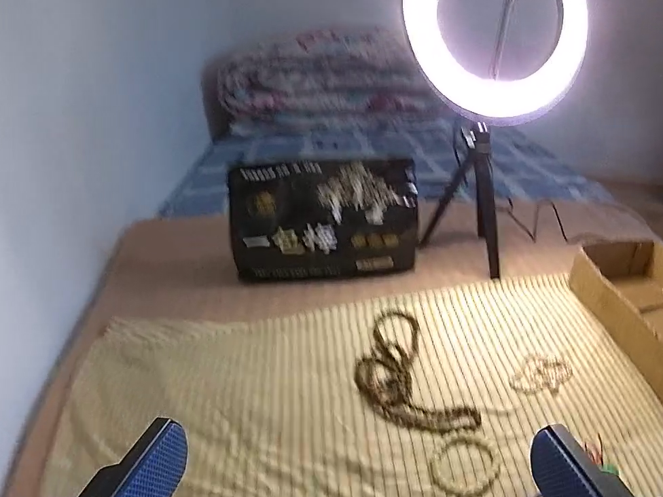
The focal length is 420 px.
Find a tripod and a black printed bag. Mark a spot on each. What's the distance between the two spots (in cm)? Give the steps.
Tripod: at (485, 183), depth ~ 50.7 cm
Black printed bag: at (323, 221), depth ~ 50.5 cm
Offset across the image ~ 21.4 cm
Depth offset = 50.7 - 50.5 = 0.2 cm
Straight-line distance = sqrt(offset across the image**2 + depth offset**2) = sqrt(21.4**2 + 0.2**2) = 21.4 cm
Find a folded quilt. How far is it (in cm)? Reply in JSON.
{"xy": [312, 79], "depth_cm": 110.0}
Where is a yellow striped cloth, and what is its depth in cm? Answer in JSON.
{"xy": [231, 421], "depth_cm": 35.7}
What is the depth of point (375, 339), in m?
0.443
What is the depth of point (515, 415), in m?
0.357
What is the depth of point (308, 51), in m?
1.039
